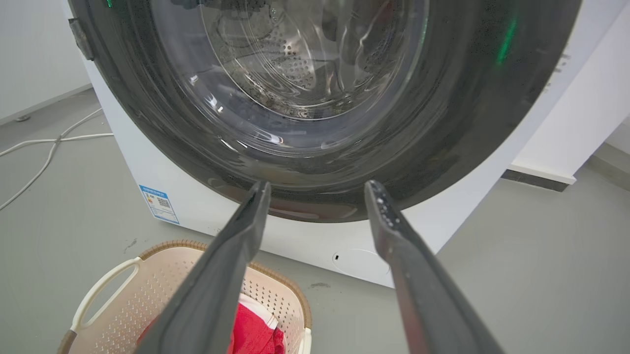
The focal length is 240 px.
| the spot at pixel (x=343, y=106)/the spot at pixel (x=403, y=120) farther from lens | the spot at pixel (x=343, y=106) |
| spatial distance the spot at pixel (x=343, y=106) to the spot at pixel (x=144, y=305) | 0.472 m |
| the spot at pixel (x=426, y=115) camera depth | 0.241 m |
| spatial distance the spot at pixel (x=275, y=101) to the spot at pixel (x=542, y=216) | 0.947 m |
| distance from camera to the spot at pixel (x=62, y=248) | 0.538 m |
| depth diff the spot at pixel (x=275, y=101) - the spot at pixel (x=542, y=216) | -0.418 m |
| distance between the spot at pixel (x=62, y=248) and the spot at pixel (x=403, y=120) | 0.769 m |
